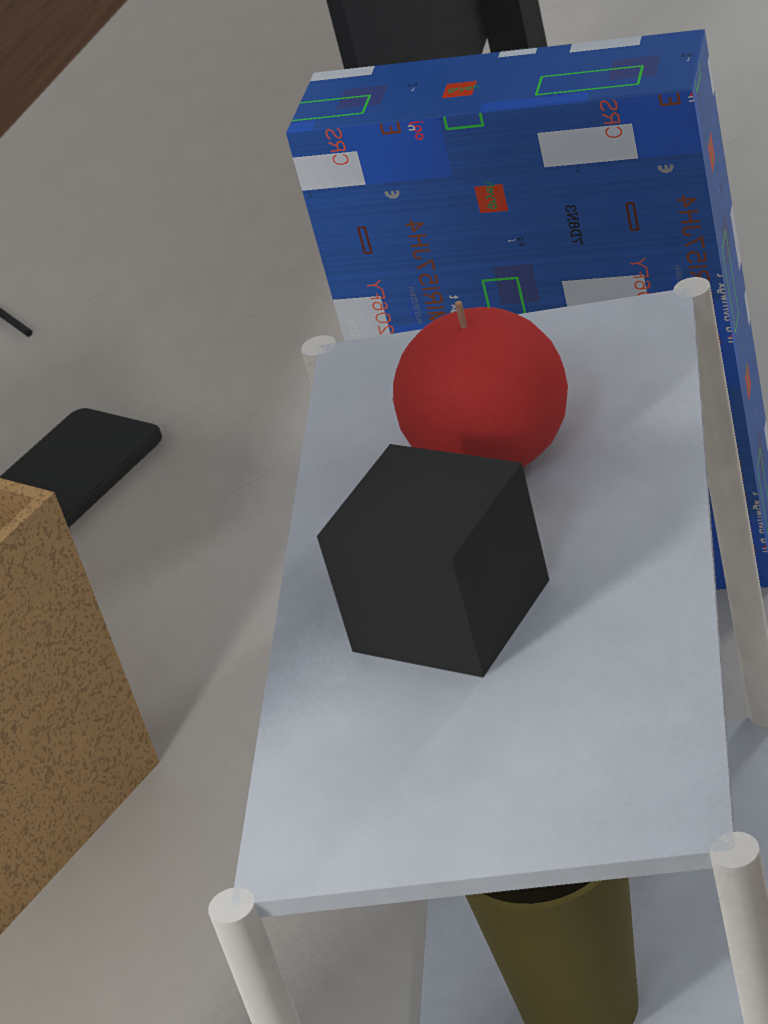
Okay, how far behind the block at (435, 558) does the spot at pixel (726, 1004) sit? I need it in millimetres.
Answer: The range offset of the spot at pixel (726, 1004) beyond the block at (435, 558) is 196 mm.
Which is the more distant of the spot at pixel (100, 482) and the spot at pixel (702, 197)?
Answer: Of the two, the spot at pixel (100, 482) and the spot at pixel (702, 197), the farther is the spot at pixel (100, 482).
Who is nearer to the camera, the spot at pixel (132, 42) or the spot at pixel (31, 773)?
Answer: Weighing the spot at pixel (132, 42) against the spot at pixel (31, 773) for camera distance, the nearer is the spot at pixel (31, 773).
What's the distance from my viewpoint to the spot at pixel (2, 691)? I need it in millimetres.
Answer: The camera is separated from the spot at pixel (2, 691) by 1042 mm.
